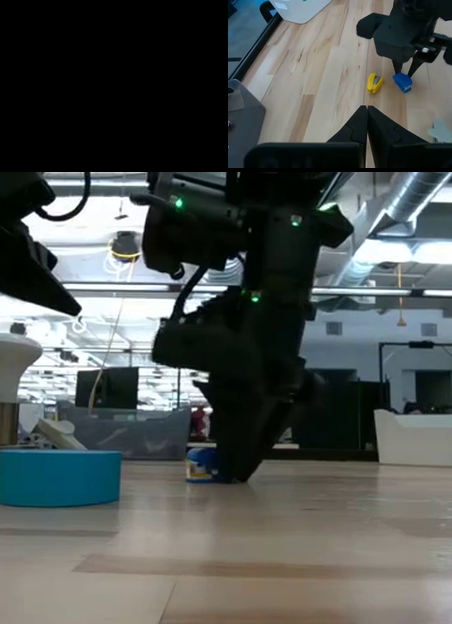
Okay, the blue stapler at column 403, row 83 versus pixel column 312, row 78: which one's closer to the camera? The blue stapler at column 403, row 83
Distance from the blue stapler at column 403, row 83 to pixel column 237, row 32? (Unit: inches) 118.7 inches
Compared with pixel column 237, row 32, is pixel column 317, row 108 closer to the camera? Yes
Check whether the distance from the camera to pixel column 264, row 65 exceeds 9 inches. Yes
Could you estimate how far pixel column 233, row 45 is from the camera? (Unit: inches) 92.3 inches
